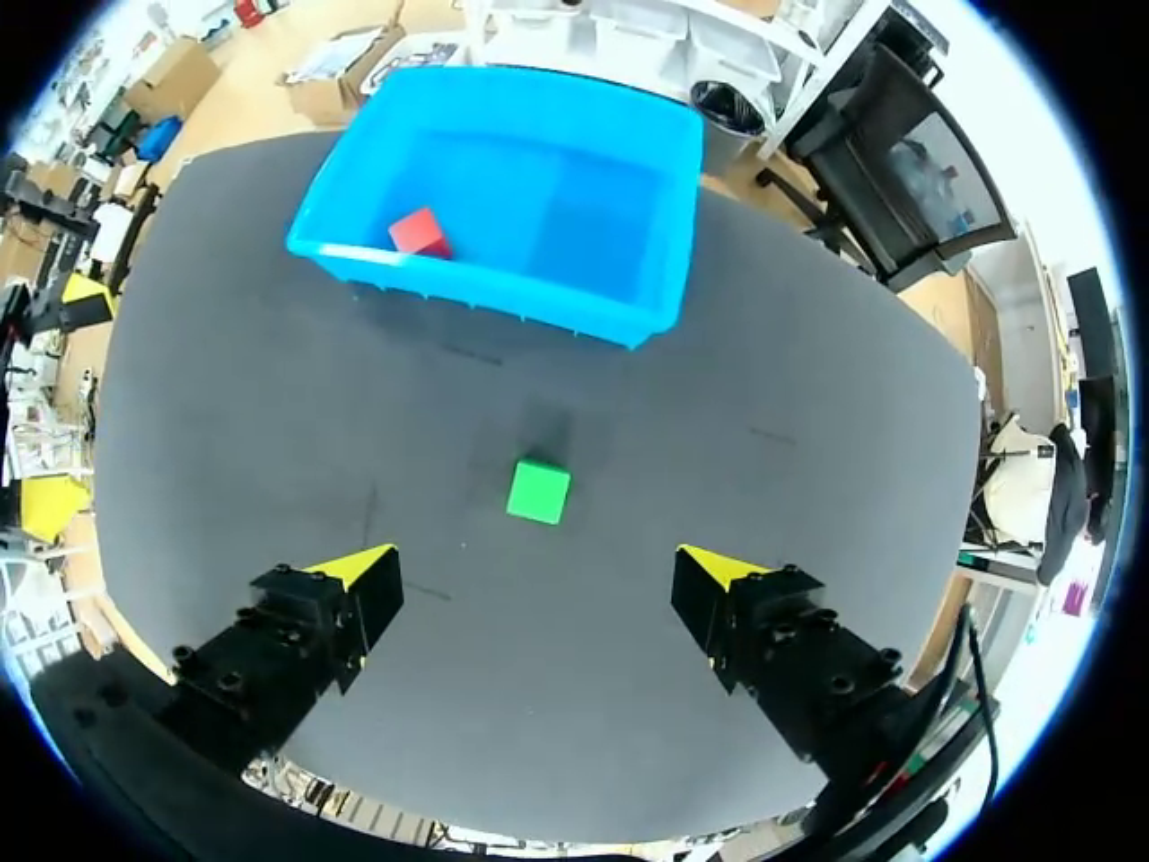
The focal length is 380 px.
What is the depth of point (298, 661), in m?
0.045
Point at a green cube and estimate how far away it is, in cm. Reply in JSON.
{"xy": [541, 491], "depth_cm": 20.5}
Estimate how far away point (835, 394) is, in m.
0.242
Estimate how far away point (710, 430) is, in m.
0.238
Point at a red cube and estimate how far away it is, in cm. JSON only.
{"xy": [419, 230], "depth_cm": 20.6}
